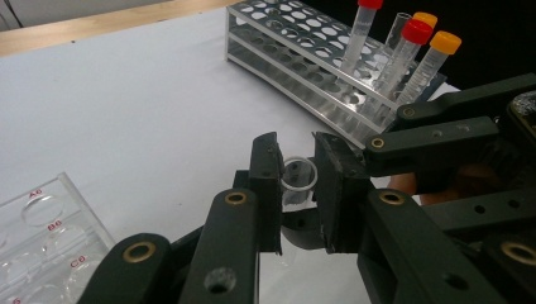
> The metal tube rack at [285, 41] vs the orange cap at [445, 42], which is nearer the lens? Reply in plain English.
Of the metal tube rack at [285, 41] and the orange cap at [445, 42], the lower depth value goes to the orange cap.
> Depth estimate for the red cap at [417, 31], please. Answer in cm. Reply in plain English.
From where the picture was taken, the red cap at [417, 31] is about 21.1 cm away.
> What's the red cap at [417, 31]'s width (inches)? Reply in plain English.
The real-world width of the red cap at [417, 31] is close to 0.8 in.
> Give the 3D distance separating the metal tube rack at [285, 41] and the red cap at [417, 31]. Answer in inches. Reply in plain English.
From the metal tube rack at [285, 41] to the red cap at [417, 31] it is 5.2 in.
